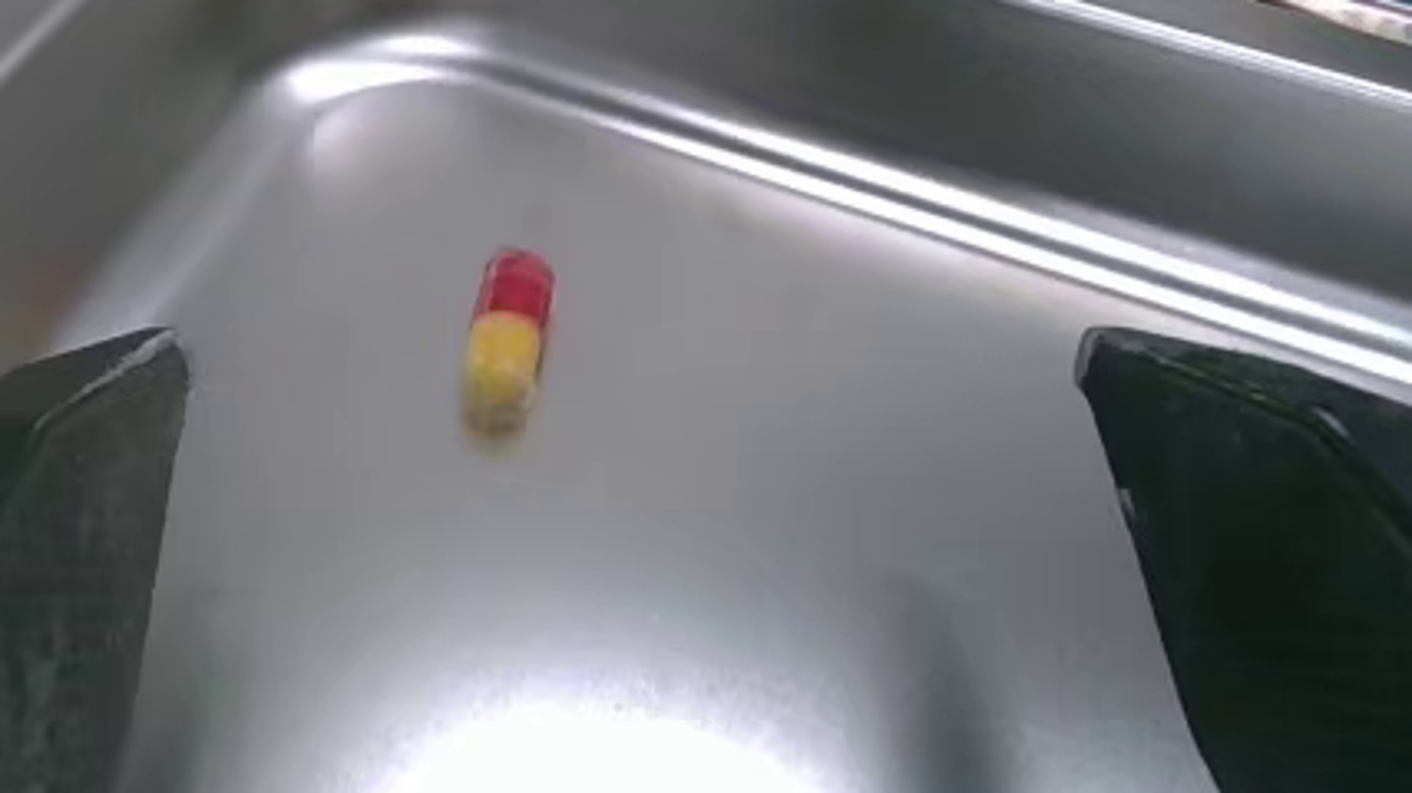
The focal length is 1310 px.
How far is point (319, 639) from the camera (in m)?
0.119
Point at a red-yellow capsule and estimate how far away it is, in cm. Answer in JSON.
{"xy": [507, 341], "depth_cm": 13.6}
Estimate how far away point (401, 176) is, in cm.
15.6
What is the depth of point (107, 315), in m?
0.134
